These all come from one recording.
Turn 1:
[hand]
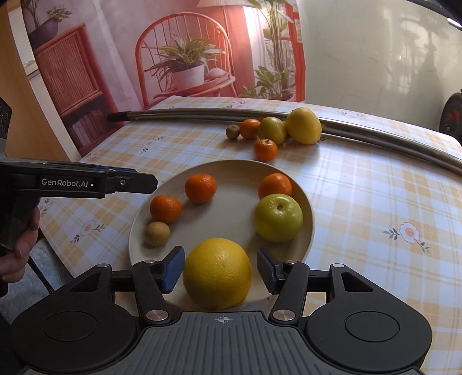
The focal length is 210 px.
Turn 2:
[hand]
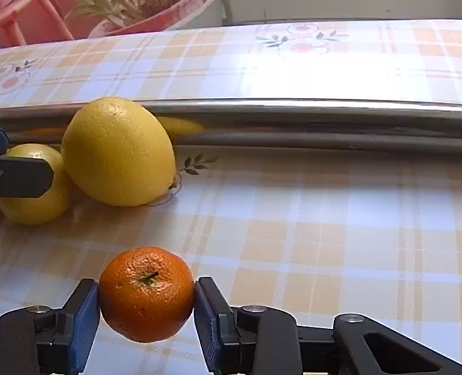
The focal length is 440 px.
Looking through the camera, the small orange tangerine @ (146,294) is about 12.5 centimeters away.
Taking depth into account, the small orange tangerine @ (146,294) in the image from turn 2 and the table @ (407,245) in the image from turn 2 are 13.0 centimeters apart.
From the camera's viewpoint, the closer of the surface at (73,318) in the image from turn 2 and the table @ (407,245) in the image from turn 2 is the surface at (73,318) in the image from turn 2.
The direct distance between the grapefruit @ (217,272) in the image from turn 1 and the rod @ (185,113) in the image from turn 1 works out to 42.9 centimeters.
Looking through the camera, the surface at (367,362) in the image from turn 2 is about 7.7 centimeters away.
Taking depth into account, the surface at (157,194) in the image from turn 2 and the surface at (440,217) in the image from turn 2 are 14.5 centimeters apart.
